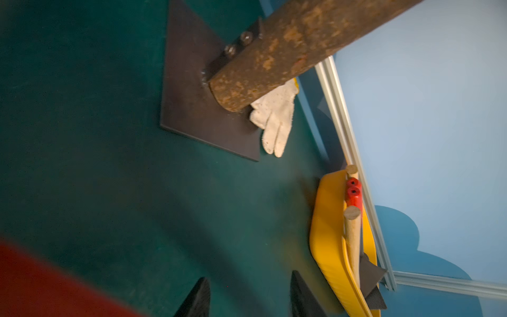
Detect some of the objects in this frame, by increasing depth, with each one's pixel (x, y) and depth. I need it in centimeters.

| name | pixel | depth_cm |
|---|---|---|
| rusty metal pipe | [300, 34] | 13.5 |
| black metal plate | [189, 109] | 17.0 |
| wooden handle | [352, 214] | 25.0 |
| white glove | [273, 112] | 28.7 |
| yellow plastic bin | [328, 245] | 30.0 |
| red tool | [354, 194] | 30.9 |
| wooden handle | [351, 170] | 33.6 |

